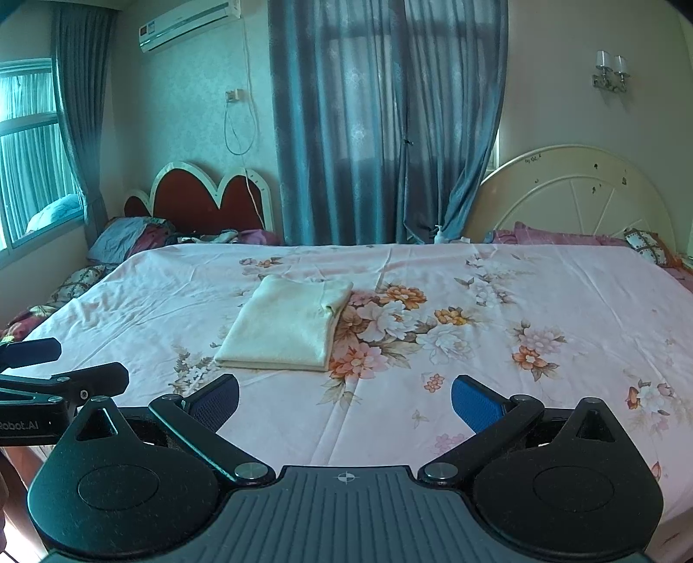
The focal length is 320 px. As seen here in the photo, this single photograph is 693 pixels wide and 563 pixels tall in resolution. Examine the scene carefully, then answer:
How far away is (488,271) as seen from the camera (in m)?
0.74

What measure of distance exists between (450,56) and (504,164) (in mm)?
721

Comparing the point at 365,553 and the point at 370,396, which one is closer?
the point at 365,553

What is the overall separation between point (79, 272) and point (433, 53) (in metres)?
2.68

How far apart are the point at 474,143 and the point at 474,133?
0.07 m

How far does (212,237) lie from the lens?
2037mm

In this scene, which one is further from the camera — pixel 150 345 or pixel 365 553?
pixel 150 345

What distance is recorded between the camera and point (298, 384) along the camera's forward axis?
45.1cm

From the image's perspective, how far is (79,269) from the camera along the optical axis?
1.79 metres

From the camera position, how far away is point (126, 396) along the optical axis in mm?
428

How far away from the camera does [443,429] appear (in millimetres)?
364

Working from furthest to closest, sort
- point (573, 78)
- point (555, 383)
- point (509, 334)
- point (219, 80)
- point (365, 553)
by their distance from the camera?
point (219, 80), point (573, 78), point (509, 334), point (555, 383), point (365, 553)

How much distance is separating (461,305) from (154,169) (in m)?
2.50

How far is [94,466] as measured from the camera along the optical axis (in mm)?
46

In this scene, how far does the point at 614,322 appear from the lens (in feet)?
1.62

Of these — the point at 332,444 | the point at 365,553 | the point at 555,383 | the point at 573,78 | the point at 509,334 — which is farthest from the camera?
the point at 573,78

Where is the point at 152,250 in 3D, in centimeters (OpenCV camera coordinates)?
(-63.8, -15.8, 91.8)

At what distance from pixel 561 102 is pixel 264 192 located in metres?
2.00

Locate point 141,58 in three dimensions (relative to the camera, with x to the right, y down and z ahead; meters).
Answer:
(-1.656, -1.943, 1.653)

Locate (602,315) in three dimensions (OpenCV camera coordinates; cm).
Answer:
(53.4, 3.3, 51.8)

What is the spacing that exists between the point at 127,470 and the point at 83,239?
8.948ft

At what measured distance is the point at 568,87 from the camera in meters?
1.29
